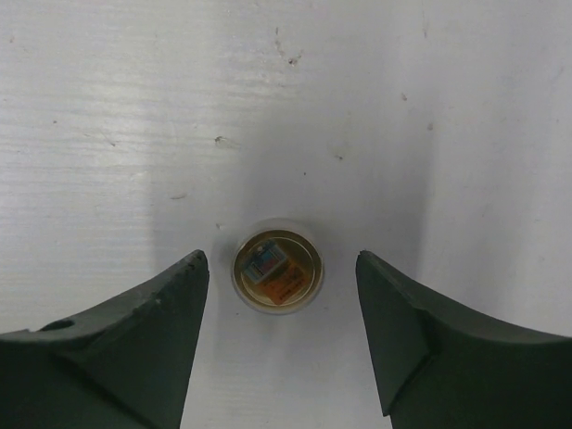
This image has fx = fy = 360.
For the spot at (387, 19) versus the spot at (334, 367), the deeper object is the spot at (334, 367).
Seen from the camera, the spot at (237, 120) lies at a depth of 5.8 inches.
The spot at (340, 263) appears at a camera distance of 6.4 inches.
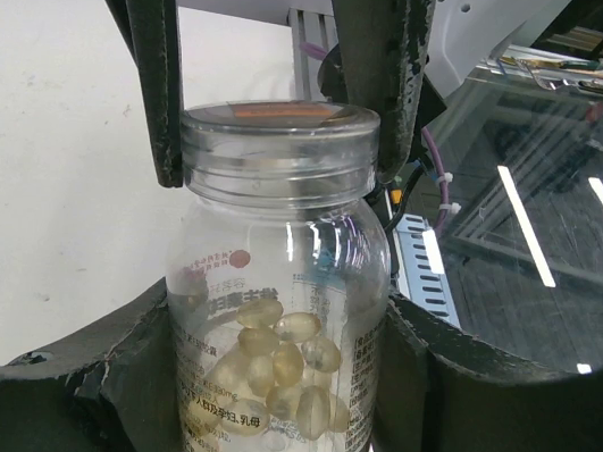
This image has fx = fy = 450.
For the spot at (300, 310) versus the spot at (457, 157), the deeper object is the spot at (457, 157).
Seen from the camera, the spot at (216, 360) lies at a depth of 3.4 inches.
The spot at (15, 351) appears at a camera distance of 10.6 inches.
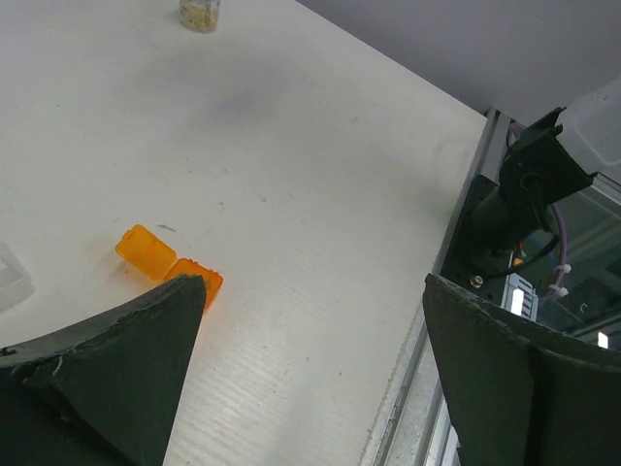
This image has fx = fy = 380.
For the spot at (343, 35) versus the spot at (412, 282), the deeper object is the spot at (343, 35).
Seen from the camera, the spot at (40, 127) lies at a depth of 13.7 inches.
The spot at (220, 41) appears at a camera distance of 19.9 inches.
